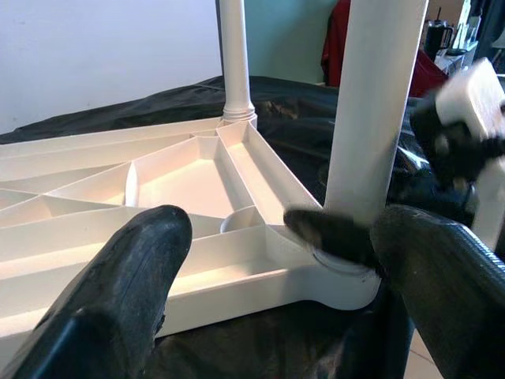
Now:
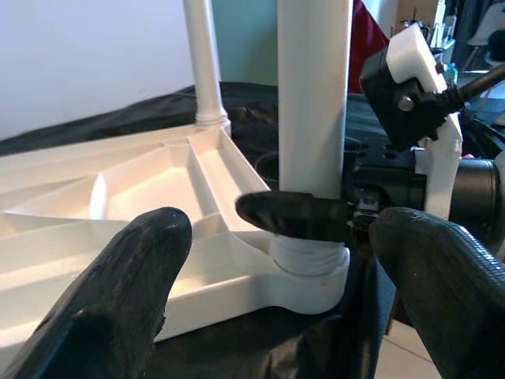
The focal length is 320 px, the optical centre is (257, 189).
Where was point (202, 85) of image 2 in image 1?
[232, 80]
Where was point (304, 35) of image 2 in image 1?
[368, 31]
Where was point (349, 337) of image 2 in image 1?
[384, 335]
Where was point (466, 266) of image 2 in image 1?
on the gripper
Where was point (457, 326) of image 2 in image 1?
on the gripper
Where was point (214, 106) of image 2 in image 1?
[242, 100]
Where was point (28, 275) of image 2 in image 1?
[67, 258]
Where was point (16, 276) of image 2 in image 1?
[56, 258]
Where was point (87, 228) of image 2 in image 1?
[123, 214]
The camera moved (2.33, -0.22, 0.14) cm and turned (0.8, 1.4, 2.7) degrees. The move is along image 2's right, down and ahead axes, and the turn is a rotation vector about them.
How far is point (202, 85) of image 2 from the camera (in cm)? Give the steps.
In image 1: (232, 80)
Lens distortion: small
Corrected for the turn = (232, 80) rotated by (-0.8, -1.4, -2.7) degrees = (219, 86)
Parallax in x = 219 - 202 = 17 px
Pixels from centre = 219 - 257 = -38 px
Depth = (focal length * move right - pixels from centre * move ahead) / parallax = (320 * 2.33 - (-38) * 0.14) / 17 = (745.6 - (-5.32)) / 17 = 750.92 / 17 = 44.2 cm
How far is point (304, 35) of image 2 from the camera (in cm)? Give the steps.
In image 1: (368, 31)
Lens distortion: small
Corrected for the turn = (368, 31) rotated by (-0.8, -1.4, -2.7) degrees = (351, 33)
Parallax in x = 351 - 304 = 47 px
Pixels from centre = 351 - 257 = 94 px
Depth = (focal length * move right - pixels from centre * move ahead) / parallax = (320 * 2.33 - 94 * 0.14) / 47 = (745.6 - 13.16) / 47 = 732.44 / 47 = 15.6 cm
